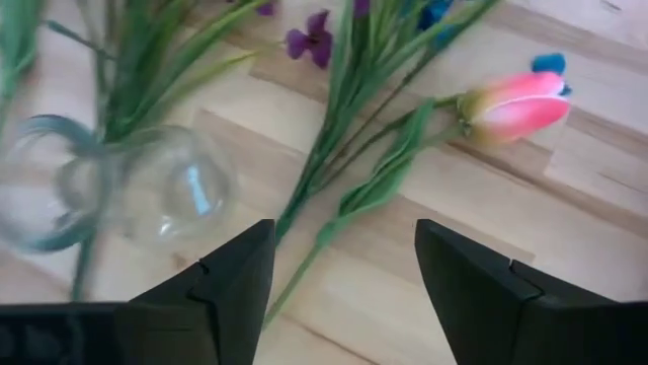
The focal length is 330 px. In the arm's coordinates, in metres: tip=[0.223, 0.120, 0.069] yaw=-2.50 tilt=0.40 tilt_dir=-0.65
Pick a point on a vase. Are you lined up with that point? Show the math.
Vase: at (133, 193)
Spot straight below the gripper: (356, 215)
Offset right in the picture ~ -0.137 m
Offset up in the picture ~ 0.012 m
Picture right, in the arm's axes = (cos(yaw), sin(yaw)) = (cos(-2.50), sin(-2.50)) = (-0.801, -0.598)
Picture up, in the arm's axes = (-sin(yaw), cos(yaw)) = (0.598, -0.801)
Move = offset right * picture right + offset up * picture up = -0.137 * (-0.801, -0.598) + 0.012 * (0.598, -0.801) = (0.117, 0.072) m
New position = tip + move = (0.223, 0.120) + (0.117, 0.072) = (0.340, 0.192) m
Distance to move = sqrt(0.117**2 + 0.072**2) = 0.137 m
Lined up (within 0.02 m)? 0.137 >= 0.02, so no
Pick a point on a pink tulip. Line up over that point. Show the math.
Pink tulip: at (511, 106)
Spot straight below the gripper: (356, 215)
Offset right in the picture ~ 0.075 m
Offset up in the picture ~ 0.056 m
Picture right, in the arm's axes = (cos(yaw), sin(yaw)) = (cos(-2.50), sin(-2.50)) = (-0.801, -0.598)
Picture up, in the arm's axes = (-sin(yaw), cos(yaw)) = (0.598, -0.801)
Move = offset right * picture right + offset up * picture up = 0.075 * (-0.801, -0.598) + 0.056 * (0.598, -0.801) = (-0.027, -0.090) m
New position = tip + move = (0.223, 0.120) + (-0.027, -0.090) = (0.196, 0.030) m
Distance to move = sqrt((-0.027)**2 + (-0.090)**2) = 0.094 m
Lined up already (within 0.02 m)? 0.094 >= 0.02, so no
